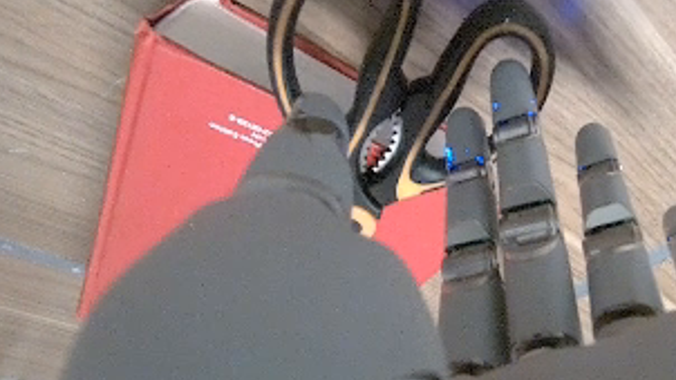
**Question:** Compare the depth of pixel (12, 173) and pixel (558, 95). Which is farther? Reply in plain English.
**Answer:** Of pixel (12, 173) and pixel (558, 95), the one sitting further away is pixel (12, 173).

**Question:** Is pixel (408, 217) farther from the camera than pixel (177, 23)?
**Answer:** Yes.

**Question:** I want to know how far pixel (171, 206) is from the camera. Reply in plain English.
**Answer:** The range from the camera to pixel (171, 206) is 10.4 inches.

